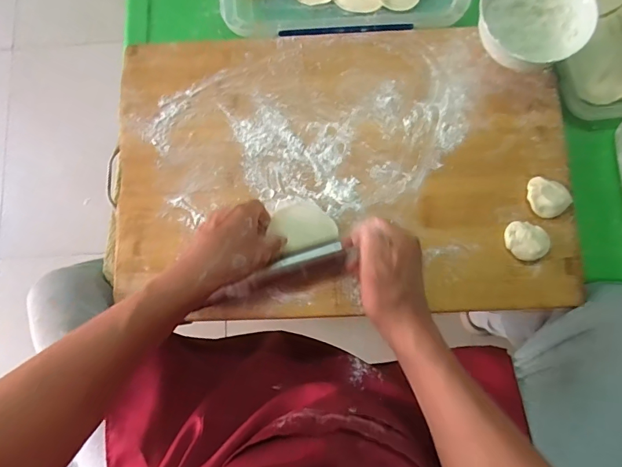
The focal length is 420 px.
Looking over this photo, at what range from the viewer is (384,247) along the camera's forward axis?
397 millimetres

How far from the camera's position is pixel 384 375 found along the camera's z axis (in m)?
0.562

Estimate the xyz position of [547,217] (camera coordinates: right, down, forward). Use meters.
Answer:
(0.295, -0.020, 0.525)

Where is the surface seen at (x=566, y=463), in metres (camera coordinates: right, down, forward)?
(0.259, 0.233, 0.427)

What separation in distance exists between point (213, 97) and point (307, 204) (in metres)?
0.194

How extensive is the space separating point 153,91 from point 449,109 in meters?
0.398

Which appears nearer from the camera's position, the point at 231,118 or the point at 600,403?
the point at 600,403

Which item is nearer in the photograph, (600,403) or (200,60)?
(600,403)

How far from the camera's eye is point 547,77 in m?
0.559

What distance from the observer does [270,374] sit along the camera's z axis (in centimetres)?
59.6

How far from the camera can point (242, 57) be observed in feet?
1.888

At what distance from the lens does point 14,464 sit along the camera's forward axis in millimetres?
292

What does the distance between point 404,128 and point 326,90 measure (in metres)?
0.116

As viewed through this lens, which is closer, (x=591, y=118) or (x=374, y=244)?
(x=374, y=244)

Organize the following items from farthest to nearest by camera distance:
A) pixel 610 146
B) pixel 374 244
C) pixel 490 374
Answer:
pixel 610 146 > pixel 490 374 > pixel 374 244

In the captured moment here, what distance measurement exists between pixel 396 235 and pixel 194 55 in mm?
382

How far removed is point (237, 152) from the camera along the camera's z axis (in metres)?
0.556

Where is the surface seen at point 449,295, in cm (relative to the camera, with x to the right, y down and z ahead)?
(17.2, 7.8, 52.4)

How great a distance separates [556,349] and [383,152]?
31.2cm

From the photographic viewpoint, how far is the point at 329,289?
1.722 feet

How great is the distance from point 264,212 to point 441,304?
0.247 m

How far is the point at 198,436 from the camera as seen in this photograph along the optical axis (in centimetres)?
45.4

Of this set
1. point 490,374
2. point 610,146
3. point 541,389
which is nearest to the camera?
point 541,389
